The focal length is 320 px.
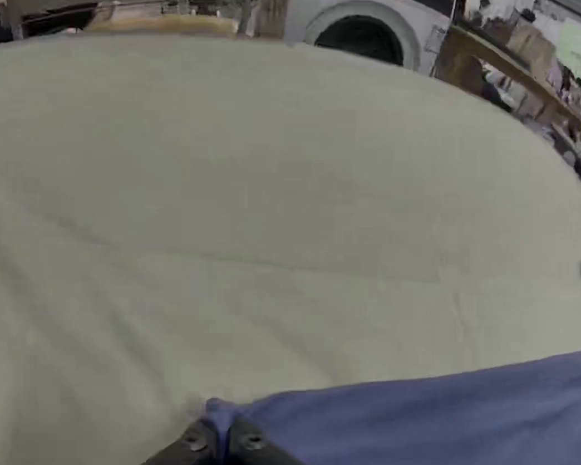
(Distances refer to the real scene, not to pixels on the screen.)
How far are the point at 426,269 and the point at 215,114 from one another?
0.741 ft

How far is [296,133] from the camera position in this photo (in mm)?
296

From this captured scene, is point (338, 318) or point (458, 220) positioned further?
point (458, 220)

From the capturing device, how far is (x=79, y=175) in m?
0.19

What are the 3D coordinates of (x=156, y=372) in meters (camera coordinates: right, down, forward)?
(-0.057, 0.061, 0.119)

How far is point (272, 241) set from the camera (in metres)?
0.19

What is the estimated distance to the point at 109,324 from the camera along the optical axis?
0.13 meters

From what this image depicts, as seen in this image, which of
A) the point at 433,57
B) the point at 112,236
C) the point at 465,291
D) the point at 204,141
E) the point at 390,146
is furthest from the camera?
the point at 433,57

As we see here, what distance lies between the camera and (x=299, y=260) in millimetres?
187

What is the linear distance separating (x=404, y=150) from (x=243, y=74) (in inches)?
8.76

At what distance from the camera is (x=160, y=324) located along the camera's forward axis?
0.14m

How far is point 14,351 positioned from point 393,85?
0.66 meters

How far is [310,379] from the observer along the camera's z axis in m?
0.14

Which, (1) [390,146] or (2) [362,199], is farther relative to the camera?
(1) [390,146]

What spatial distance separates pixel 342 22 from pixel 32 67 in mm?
922

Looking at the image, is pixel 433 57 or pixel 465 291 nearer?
pixel 465 291

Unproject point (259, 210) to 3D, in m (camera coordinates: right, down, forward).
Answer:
(-0.020, -0.015, 0.207)

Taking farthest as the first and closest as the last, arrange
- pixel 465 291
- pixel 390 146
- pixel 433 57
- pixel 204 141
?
pixel 433 57 → pixel 390 146 → pixel 204 141 → pixel 465 291

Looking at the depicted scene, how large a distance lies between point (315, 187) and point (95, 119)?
205 mm

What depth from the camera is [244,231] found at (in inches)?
7.48

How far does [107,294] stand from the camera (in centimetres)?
13.6

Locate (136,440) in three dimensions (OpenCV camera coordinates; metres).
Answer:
(-0.059, 0.083, 0.097)

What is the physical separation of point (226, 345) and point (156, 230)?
8.1cm
